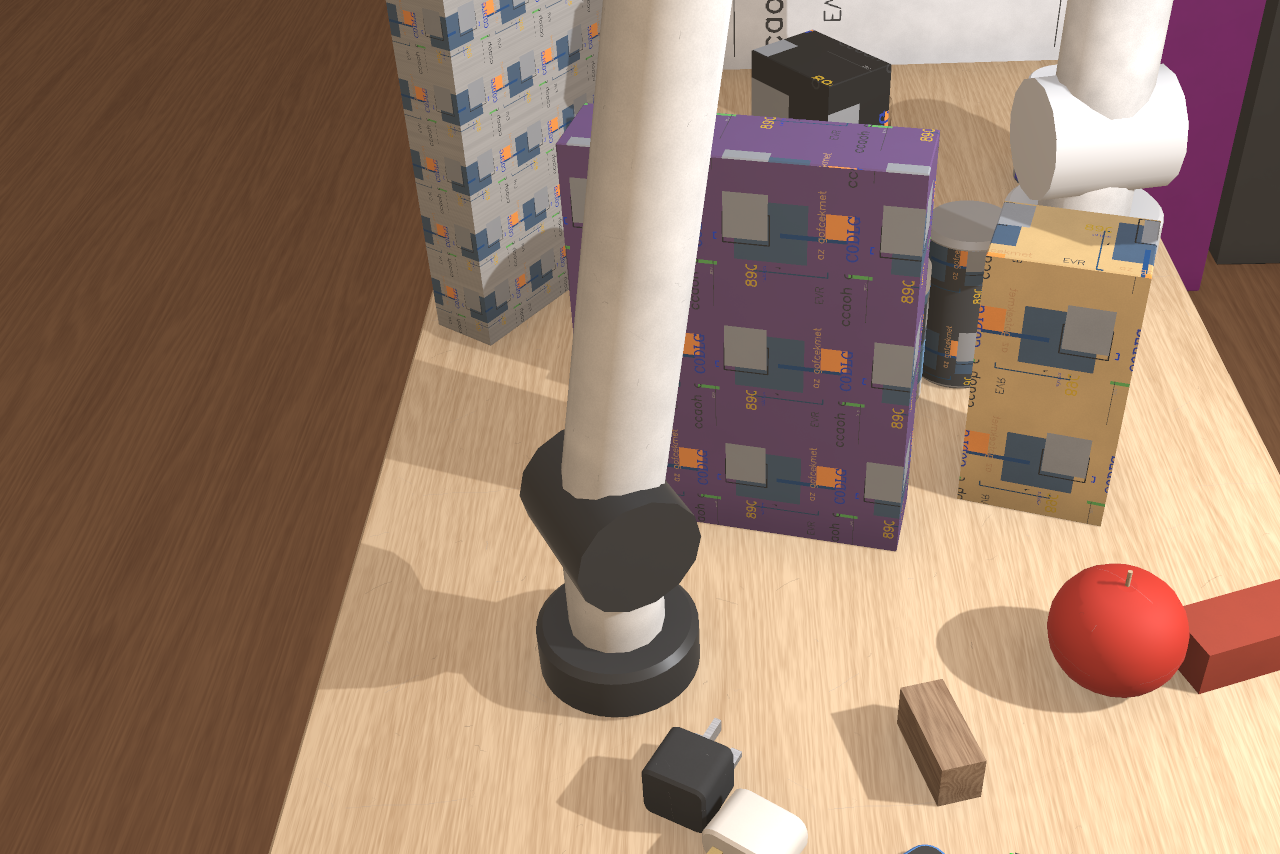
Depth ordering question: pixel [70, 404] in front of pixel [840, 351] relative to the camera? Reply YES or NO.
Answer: NO
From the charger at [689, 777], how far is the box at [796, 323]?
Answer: about 26.1 cm
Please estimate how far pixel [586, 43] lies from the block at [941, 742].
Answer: about 59.4 cm
